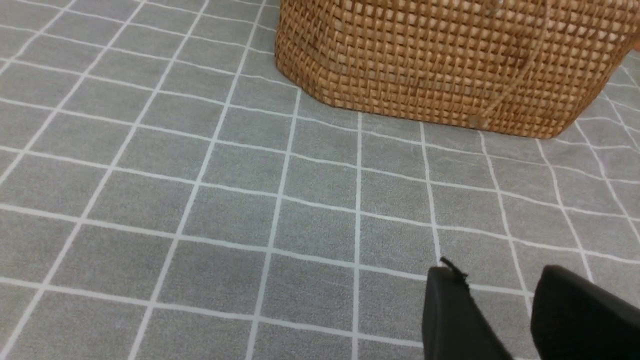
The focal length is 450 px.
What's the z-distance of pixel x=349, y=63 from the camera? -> The depth is 0.310 m.
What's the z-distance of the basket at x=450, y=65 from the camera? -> The depth is 0.311 m.
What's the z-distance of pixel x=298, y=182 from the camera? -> The depth is 0.275 m.
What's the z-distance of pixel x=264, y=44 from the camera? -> The depth is 0.377 m.
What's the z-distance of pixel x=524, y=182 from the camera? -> The depth is 0.319 m.
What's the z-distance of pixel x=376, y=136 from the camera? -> The depth is 0.322 m.
